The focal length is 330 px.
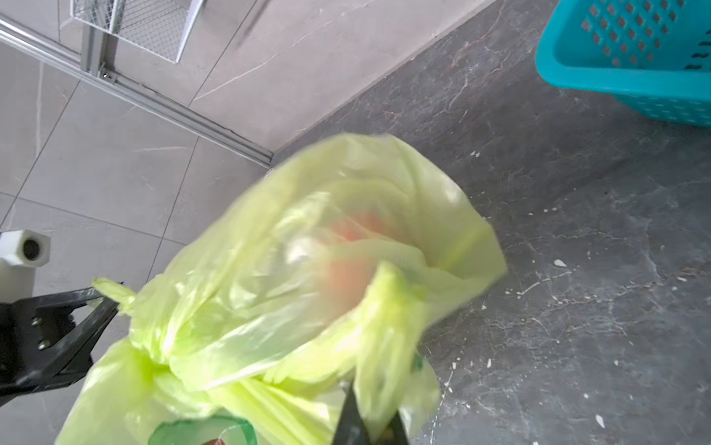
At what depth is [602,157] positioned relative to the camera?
0.863 ft

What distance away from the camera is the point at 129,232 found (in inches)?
30.44

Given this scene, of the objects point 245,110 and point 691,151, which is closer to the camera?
point 691,151

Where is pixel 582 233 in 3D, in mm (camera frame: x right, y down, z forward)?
(187, 8, 260)

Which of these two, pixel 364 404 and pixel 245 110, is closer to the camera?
pixel 364 404

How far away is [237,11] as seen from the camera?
559 millimetres

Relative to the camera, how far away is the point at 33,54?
2.329 ft

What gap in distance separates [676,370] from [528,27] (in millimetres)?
336

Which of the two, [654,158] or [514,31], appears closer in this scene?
[654,158]

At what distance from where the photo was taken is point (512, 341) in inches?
11.09

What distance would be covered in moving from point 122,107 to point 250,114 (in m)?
0.28

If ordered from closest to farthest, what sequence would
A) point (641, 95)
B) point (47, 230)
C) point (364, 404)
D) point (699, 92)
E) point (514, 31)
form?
1. point (364, 404)
2. point (699, 92)
3. point (641, 95)
4. point (514, 31)
5. point (47, 230)

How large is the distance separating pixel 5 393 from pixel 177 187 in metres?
0.62

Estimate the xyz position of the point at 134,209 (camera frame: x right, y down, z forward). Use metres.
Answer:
(-0.499, -0.029, 0.783)

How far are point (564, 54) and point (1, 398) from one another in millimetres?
486

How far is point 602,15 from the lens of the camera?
0.22m

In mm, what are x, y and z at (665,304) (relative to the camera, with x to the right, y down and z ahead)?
(208, 51, 210)

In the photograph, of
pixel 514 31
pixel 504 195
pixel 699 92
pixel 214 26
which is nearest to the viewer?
pixel 699 92

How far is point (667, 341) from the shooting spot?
205mm

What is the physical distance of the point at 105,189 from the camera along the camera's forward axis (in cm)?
75.5

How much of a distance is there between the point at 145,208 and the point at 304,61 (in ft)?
1.62

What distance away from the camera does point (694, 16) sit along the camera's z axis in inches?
9.25

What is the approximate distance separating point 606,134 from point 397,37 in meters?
0.37
